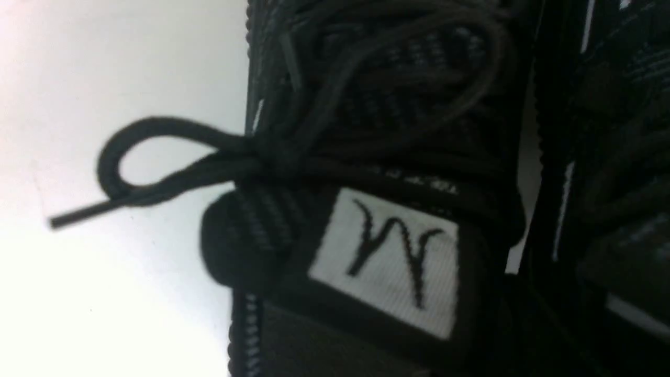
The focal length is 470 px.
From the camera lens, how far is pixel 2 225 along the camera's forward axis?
19.1cm

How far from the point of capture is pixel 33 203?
190mm

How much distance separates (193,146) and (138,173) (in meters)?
0.025

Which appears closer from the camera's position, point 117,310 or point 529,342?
point 529,342

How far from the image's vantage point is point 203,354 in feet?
0.653

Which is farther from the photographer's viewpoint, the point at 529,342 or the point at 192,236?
the point at 192,236

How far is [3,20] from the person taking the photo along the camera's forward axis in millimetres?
180

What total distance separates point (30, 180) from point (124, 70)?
58 millimetres

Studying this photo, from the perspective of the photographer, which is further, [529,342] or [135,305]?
[135,305]

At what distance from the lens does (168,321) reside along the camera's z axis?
7.76 inches

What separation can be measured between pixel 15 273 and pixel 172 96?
0.319 ft

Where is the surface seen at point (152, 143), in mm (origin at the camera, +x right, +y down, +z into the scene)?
(-73, -20, 188)

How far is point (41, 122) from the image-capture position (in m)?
0.186

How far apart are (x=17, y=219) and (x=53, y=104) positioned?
0.049m

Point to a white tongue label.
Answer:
[387,256]

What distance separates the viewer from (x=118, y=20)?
18.1cm

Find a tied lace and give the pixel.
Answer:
(157, 157)

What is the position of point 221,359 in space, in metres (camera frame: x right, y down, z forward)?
(-0.049, 0.070, 0.199)

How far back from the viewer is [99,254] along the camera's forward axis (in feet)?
0.633
